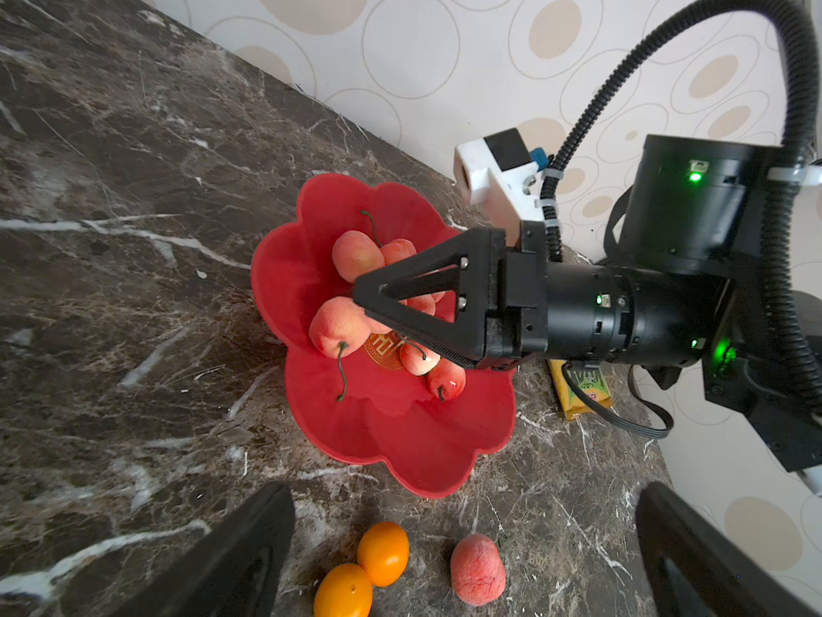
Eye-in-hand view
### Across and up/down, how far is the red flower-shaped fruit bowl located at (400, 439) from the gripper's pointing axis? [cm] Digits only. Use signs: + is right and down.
-4.8, 12.5

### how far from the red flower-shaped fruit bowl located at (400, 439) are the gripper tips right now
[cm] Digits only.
19.2

